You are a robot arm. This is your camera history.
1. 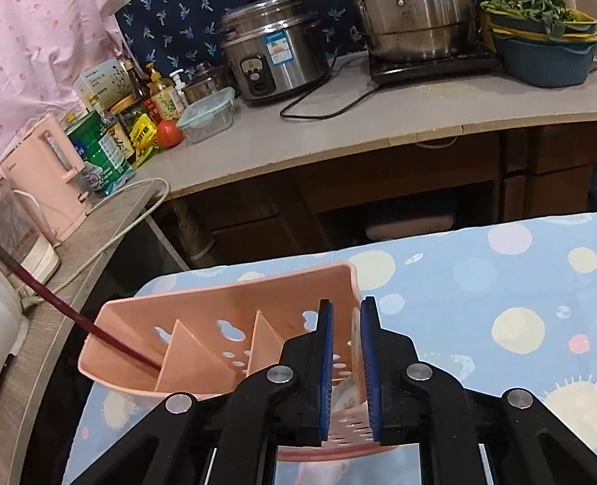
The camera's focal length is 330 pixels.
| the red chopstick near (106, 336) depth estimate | 20cm |
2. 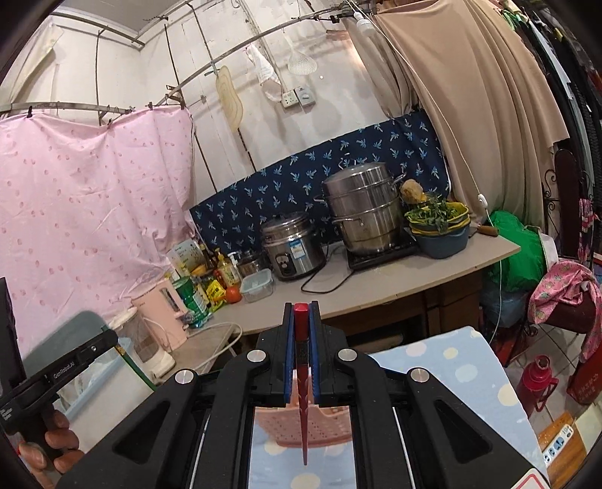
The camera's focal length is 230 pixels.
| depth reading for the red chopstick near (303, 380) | 11cm |
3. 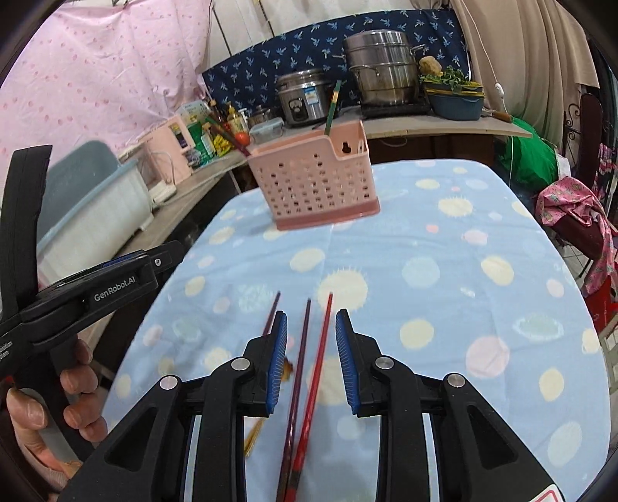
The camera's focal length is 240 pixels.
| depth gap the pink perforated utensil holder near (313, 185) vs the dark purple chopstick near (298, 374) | 14cm |
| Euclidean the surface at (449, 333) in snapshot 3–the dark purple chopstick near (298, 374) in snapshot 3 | 16cm |
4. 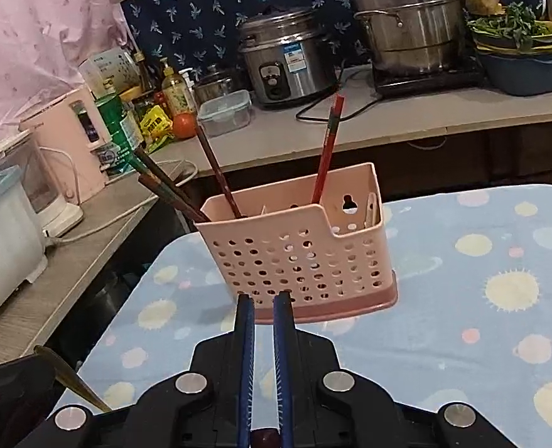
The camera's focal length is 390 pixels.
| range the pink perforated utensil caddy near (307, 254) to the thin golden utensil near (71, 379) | 26cm |
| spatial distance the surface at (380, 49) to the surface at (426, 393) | 79cm |
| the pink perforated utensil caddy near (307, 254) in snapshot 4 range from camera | 38cm |
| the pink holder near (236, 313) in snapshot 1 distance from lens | 19cm |
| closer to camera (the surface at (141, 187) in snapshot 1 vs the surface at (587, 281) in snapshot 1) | the surface at (587, 281) in snapshot 1 |
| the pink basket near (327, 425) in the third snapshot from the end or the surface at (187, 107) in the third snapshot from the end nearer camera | the pink basket near (327, 425) in the third snapshot from the end |
